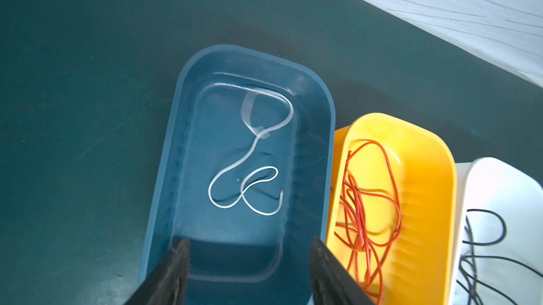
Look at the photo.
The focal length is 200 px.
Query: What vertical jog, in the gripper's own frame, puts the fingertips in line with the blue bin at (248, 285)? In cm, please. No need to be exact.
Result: Go 16 cm down.
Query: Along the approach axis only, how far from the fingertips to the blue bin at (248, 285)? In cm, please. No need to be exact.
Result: Around 7 cm forward.
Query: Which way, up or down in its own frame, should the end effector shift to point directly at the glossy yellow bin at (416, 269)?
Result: Move the gripper down.
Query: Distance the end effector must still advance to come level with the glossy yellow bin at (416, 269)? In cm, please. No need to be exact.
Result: 10 cm along the approach axis.
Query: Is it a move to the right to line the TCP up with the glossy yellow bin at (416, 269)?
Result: Yes
